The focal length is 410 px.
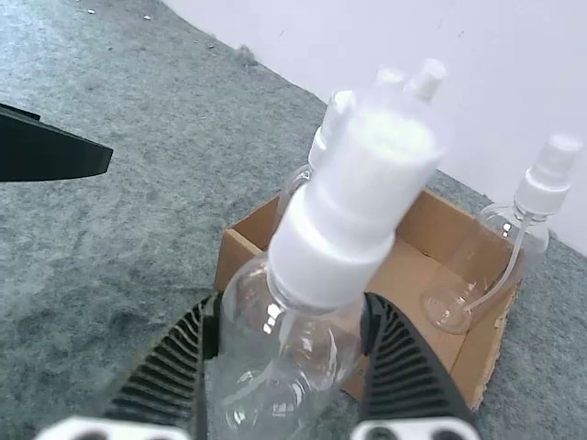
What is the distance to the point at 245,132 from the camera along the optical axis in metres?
0.40

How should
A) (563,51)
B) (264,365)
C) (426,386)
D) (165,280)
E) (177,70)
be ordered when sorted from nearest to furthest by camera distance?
(426,386)
(264,365)
(165,280)
(563,51)
(177,70)

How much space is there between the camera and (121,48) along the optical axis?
1.502ft

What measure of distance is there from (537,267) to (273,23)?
0.39 meters

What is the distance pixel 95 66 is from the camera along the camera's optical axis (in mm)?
418

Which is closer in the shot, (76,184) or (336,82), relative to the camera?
(76,184)

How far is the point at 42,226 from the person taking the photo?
262mm

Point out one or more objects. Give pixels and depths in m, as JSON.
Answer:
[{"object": "box", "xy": [418, 262], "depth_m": 0.322}]

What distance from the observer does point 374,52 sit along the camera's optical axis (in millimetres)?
448

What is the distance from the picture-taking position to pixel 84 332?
0.22 meters

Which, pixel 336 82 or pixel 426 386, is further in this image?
pixel 336 82

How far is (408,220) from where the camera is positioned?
0.34 metres

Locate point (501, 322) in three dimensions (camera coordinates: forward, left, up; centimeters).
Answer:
(23.9, -11.4, -5.8)

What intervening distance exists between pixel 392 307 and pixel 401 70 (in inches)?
14.90

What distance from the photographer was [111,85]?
39.9cm

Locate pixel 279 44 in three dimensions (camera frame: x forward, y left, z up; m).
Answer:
(0.508, 0.028, 0.217)

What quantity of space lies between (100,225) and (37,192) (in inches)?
2.09

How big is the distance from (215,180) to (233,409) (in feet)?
0.76
